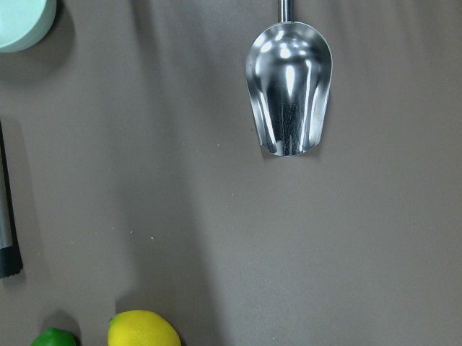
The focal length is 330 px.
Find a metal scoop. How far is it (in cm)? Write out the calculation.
Position in the image: (289, 59)
Endpoints: (247, 77), (330, 77)
Size in the image = 330 - 247 = 83 px
Physical size: about 9.3 cm
Distance from the camera = focal length * physical size / size in the image = 330 * 9.3 / 83 = 37.0 cm
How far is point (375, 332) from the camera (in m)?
0.400
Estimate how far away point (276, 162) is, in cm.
41.0
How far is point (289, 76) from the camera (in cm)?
37.9
